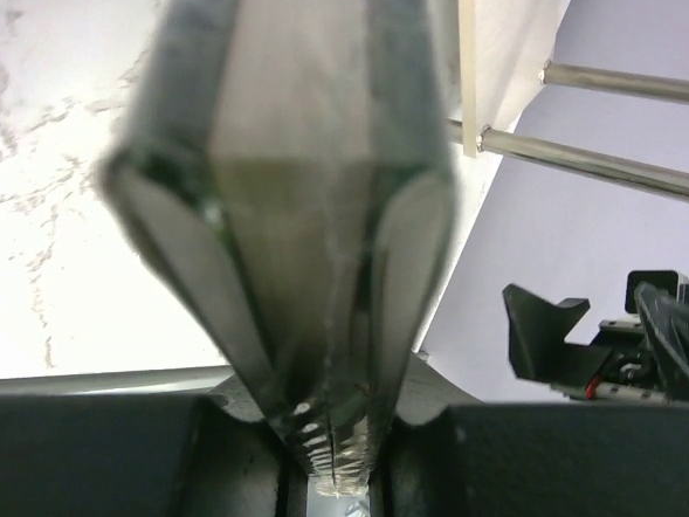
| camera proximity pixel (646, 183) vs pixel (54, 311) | Pixel (54, 311). |
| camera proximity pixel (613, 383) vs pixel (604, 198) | Pixel (613, 383). |
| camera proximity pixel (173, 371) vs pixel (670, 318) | Pixel (670, 318). |
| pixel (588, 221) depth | 700 mm. |
